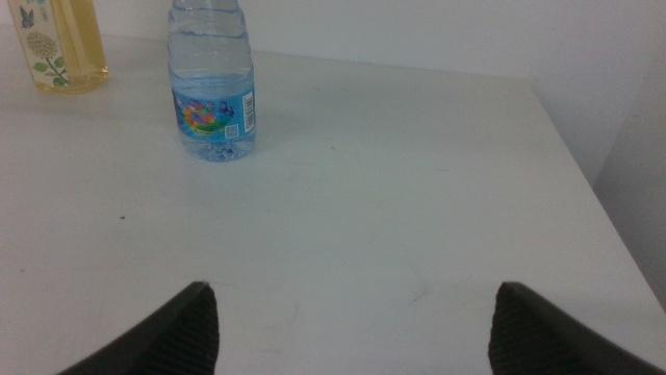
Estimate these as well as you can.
Q1. Say whether the arm needs to shift left or right to align with the bottle at x=211, y=69.
A1. Left

Q2. Up or down, in the image from the gripper's camera, to point the fingers at the bottle at x=211, y=69?
A2. Up

Q3. How far in front of the tool tip does the bottle at x=211, y=69 sit along the approach axis, ignoring sideways offset?
A3. 26.6 cm

